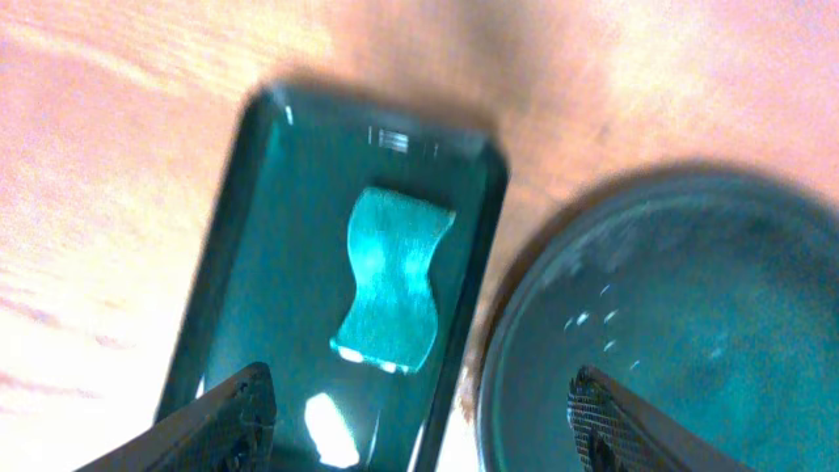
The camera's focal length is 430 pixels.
Q: The gripper tips — how far from the green sponge at (397,228)?
A: 21.7 cm
